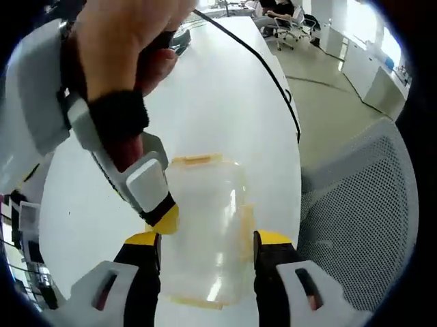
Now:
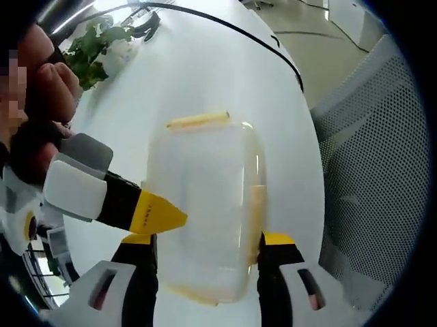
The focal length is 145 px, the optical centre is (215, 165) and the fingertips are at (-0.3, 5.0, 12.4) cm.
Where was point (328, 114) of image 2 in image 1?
[315, 174]
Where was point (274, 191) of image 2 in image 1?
[258, 223]
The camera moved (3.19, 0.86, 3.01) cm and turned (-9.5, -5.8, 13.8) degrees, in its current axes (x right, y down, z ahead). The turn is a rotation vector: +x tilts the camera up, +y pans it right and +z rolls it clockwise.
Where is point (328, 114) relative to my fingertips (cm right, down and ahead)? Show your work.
Match in image 1: (315, 174)
Lens distortion: too large to triangulate
Depth ≈ 13.4 cm
Right of the camera ≈ 14.5 cm
Down from the camera ≈ -6.5 cm
From the fingertips = (right, down, depth) − fingertips = (14.5, -6.5, 13.4) − (-0.3, 5.0, 12.4) = (14.8, -11.5, 1.0) cm
Between the fingers? no
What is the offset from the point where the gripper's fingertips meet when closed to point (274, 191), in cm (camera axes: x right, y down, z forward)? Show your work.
Match in image 1: (258, 223)
Lens distortion: too large to triangulate
Depth ≈ 16.0 cm
Right of the camera ≈ 7.1 cm
Down from the camera ≈ 3.1 cm
From the fingertips = (right, down, depth) − fingertips = (7.1, 3.1, 16.0) − (-0.3, 5.0, 12.4) = (7.4, -1.9, 3.6) cm
Between the fingers? no
